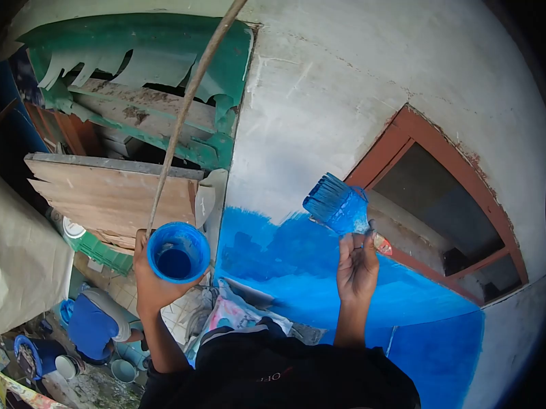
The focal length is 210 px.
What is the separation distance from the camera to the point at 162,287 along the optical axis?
0.258 metres

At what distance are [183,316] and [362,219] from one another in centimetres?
236.9

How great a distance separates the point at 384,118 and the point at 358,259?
23.7 cm

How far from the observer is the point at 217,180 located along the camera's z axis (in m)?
0.550

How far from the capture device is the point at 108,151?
2.977ft

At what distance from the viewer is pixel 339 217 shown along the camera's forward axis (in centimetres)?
29.1

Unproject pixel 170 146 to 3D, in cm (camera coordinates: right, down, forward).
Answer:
(-8.1, -4.7, 14.9)

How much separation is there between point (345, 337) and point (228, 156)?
1.524 ft

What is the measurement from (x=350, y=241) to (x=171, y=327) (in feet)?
7.620

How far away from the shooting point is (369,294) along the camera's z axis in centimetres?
30.3

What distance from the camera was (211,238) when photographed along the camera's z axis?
0.934 meters

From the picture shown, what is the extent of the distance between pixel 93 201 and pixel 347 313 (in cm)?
90.2

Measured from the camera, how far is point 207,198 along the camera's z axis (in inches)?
20.49

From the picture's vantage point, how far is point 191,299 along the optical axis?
2089mm

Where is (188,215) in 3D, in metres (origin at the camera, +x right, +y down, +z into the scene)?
(-0.284, 0.036, 0.668)

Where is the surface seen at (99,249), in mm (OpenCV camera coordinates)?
(-1558, 415, 1395)

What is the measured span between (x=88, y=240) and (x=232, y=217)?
1.471 metres

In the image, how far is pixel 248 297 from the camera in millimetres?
1840
